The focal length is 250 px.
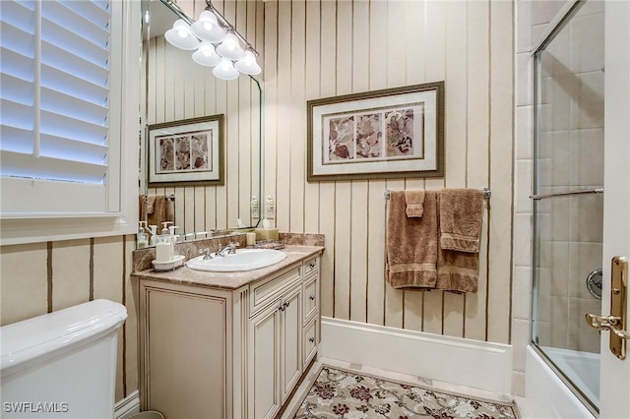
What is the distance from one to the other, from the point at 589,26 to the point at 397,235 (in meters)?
1.42

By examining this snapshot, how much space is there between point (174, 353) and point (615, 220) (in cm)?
161

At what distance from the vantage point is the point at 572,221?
1413mm

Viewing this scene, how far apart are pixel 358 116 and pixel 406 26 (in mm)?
663

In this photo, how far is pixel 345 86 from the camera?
1.89 metres

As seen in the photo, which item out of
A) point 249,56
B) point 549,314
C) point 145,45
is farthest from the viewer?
point 249,56

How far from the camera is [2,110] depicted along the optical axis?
2.44ft

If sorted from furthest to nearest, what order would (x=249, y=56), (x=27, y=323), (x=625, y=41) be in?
(x=249, y=56) > (x=27, y=323) > (x=625, y=41)

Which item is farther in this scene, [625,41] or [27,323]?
[27,323]

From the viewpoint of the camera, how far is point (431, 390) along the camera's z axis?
157 centimetres

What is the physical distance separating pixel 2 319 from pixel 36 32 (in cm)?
90

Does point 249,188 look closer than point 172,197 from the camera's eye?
No

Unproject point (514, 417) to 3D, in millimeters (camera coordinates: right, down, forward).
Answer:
(1089, 1137, 1382)

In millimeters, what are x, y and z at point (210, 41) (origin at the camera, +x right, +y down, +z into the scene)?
(-617, -989, 1490)

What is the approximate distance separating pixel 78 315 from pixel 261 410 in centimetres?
86

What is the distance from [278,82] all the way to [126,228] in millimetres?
1585

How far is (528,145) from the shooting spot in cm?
151

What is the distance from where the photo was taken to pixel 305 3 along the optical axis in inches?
78.4

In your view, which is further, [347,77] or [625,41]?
[347,77]

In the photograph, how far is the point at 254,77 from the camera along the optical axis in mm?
2051

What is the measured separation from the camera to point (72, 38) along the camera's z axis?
0.90 meters

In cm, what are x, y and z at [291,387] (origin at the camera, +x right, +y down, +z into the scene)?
(-13, 101, 144)

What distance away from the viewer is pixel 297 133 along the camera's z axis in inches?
80.2
